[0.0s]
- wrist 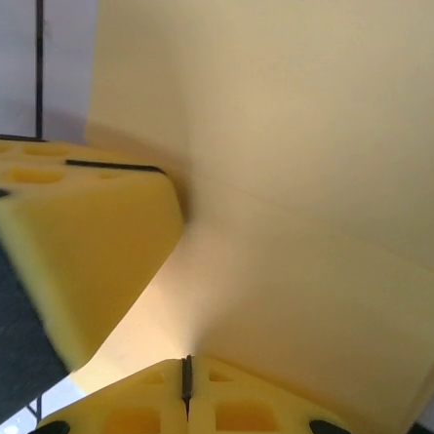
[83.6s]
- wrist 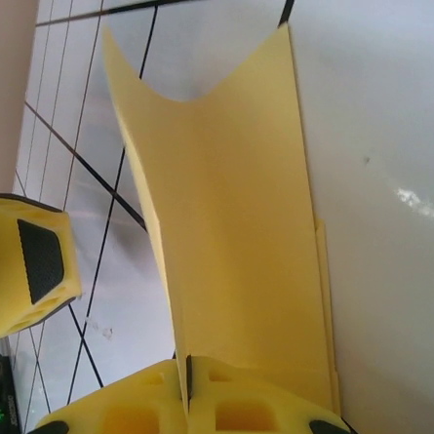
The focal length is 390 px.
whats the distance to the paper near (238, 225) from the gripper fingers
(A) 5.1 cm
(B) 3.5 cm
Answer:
(A) 5.1 cm
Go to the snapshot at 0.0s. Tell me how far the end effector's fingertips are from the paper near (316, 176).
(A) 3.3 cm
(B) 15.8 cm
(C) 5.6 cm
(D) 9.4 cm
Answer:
(C) 5.6 cm
